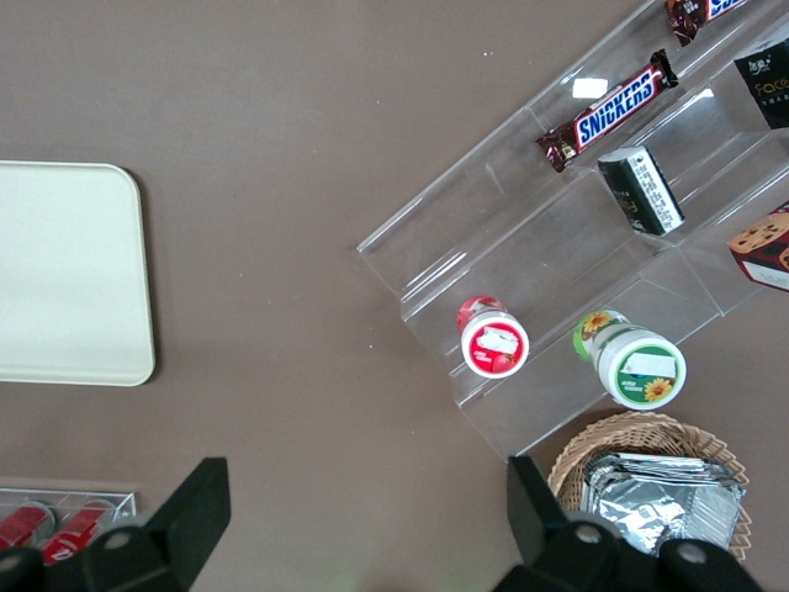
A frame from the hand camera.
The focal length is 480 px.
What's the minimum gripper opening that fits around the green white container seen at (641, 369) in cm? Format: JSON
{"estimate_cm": 5.0}
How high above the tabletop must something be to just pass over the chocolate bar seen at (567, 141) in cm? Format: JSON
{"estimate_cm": 5.2}
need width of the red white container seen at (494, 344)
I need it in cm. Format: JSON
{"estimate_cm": 5.2}
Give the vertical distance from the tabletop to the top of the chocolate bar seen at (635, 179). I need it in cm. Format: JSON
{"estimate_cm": 14.5}
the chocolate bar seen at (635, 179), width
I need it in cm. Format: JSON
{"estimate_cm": 4.0}
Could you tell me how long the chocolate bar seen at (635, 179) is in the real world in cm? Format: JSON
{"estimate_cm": 8.0}
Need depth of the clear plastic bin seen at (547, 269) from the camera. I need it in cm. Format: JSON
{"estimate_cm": 54.3}
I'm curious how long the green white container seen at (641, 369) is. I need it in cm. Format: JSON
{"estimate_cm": 9.0}
